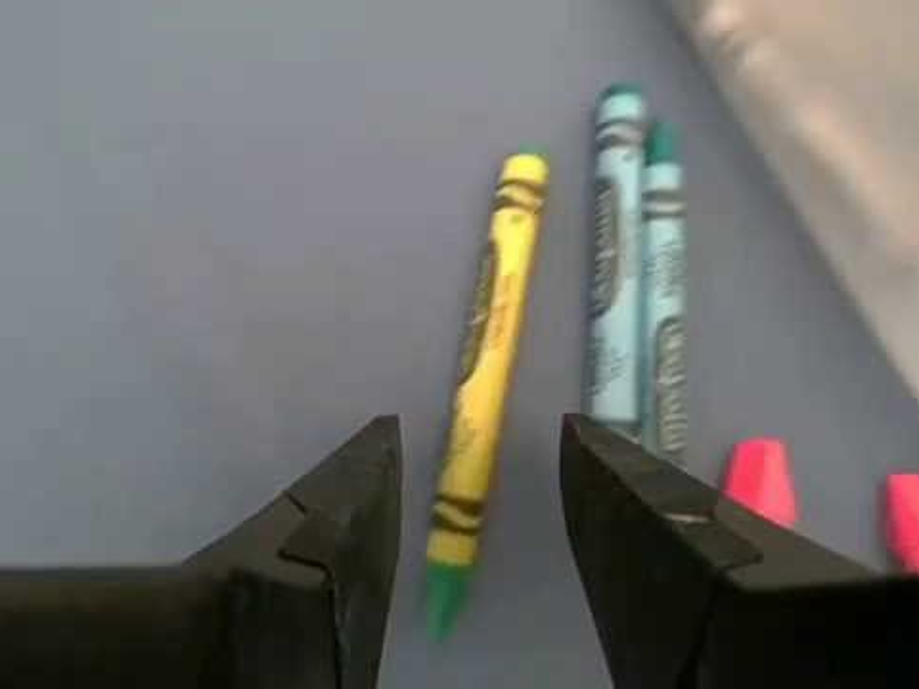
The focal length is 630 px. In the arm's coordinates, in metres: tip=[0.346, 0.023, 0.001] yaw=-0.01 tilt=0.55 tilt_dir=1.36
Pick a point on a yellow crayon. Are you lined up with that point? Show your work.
Yellow crayon: at (489, 326)
Spot straight below the gripper: (482, 447)
Offset right in the image ≈ 0.002 m
Offset up in the image ≈ 0.022 m
Image right, in the arm's axes = (cos(yaw), sin(yaw)) = (cos(-0.01), sin(-0.01)) = (1.000, -0.010)
Image up, in the arm's axes = (-sin(yaw), cos(yaw)) = (0.010, 1.000)
Move = offset right × image right + offset up × image up = 0.002 × (1.000, -0.010) + 0.022 × (0.010, 1.000) = (0.002, 0.022) m
Goal = tip + move = (0.346, 0.023) + (0.002, 0.022) = (0.348, 0.045) m
Distance to move = √(0.002² + 0.022²) = 0.022 m
Lined up (within 0.02 m)? 0.022 ≥ 0.02, so no
